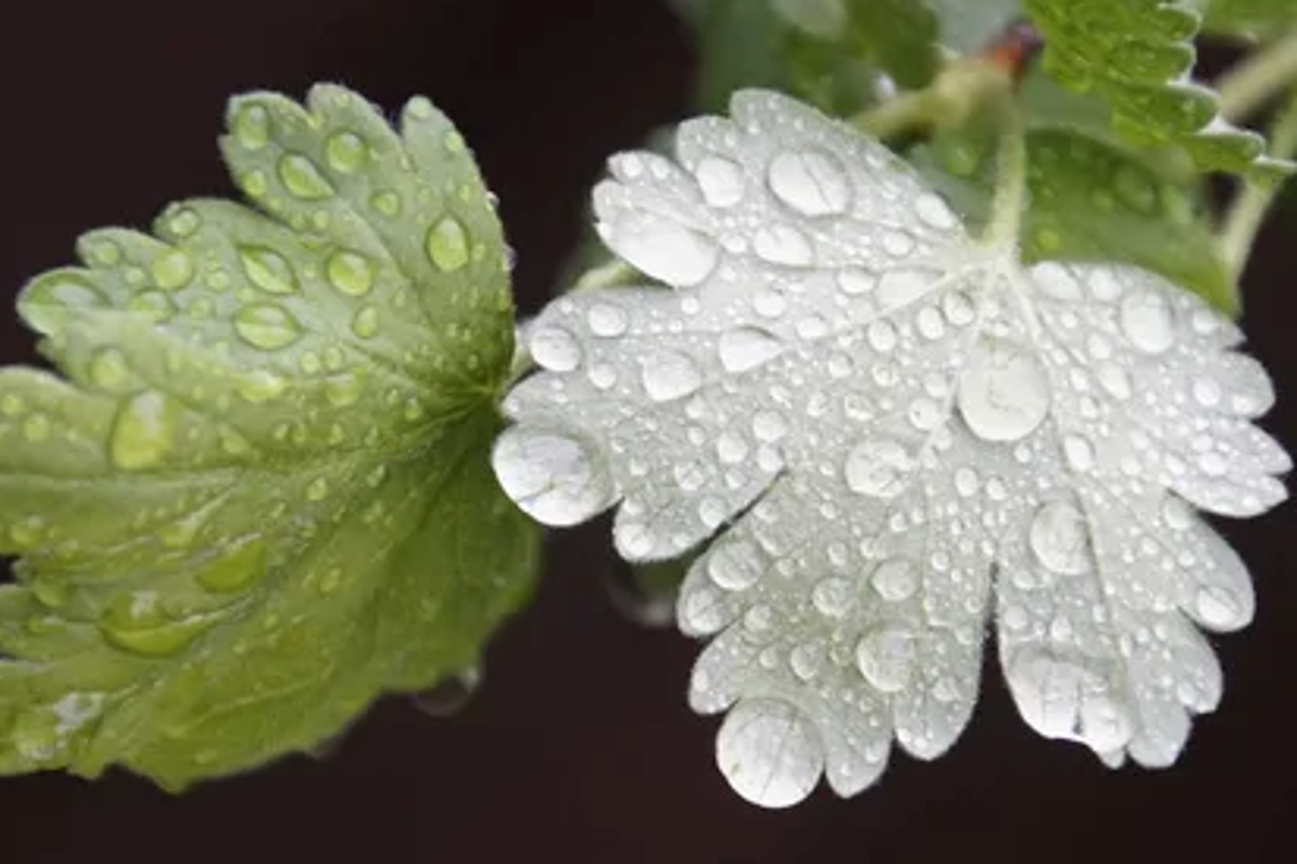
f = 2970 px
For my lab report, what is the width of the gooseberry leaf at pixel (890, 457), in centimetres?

2.9 centimetres

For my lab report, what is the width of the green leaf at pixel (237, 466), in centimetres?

3.0 centimetres

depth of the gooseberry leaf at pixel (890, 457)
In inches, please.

It's roughly 4.5 inches from the lens.

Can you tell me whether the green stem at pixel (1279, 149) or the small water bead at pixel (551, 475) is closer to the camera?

That would be the small water bead.

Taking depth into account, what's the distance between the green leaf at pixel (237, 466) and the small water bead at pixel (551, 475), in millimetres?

Around 12 millimetres, point to point.

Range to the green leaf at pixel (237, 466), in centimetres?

Estimated at 11.3 centimetres.

